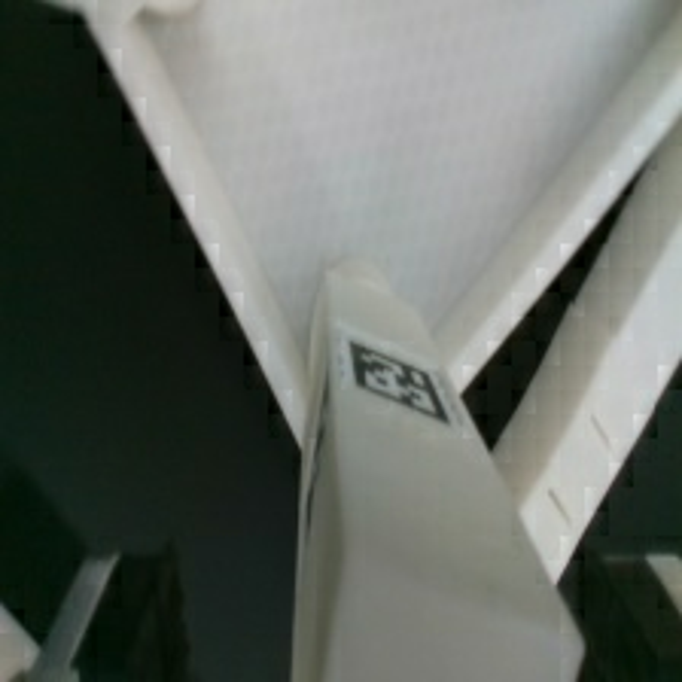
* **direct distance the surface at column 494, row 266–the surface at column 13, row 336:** 18.2 cm
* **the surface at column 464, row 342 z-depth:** 17.1 cm
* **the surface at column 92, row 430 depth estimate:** 18.8 cm
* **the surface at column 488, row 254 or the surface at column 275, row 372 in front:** The surface at column 275, row 372
